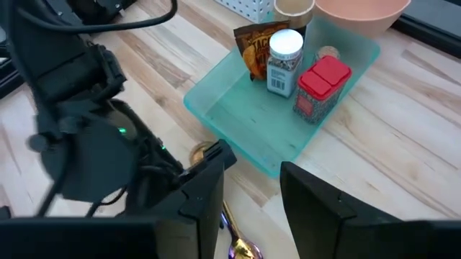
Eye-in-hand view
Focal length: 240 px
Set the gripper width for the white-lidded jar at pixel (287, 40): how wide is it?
45 millimeters

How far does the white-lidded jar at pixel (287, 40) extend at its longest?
105 millimeters

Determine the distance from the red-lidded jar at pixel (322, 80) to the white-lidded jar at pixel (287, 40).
71 millimeters

